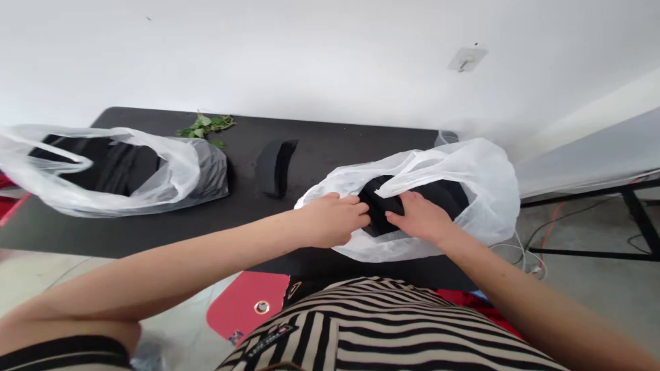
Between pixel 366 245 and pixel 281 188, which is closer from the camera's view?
pixel 366 245

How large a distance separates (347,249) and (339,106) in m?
0.52

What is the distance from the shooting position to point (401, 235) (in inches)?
15.81

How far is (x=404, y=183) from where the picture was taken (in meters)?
0.36

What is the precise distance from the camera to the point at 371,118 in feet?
2.08

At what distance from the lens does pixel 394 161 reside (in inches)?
17.01

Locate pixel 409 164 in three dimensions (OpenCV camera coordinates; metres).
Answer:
(0.156, -0.055, 0.411)

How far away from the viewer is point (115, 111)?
698 millimetres

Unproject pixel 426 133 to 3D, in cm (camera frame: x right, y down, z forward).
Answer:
(30.9, -22.1, 65.8)

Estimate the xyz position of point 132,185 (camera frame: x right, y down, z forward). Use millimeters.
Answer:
(-461, 0, 508)

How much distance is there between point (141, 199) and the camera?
0.45 meters

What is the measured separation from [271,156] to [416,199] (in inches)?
16.26

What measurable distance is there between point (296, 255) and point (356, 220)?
29.2 cm

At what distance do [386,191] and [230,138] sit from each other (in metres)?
0.55

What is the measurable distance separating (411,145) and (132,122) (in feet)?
2.96

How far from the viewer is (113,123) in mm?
695

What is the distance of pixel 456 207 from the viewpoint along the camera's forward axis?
432 millimetres

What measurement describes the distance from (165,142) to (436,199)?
1.967ft

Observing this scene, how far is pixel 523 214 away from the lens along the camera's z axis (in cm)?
140.9
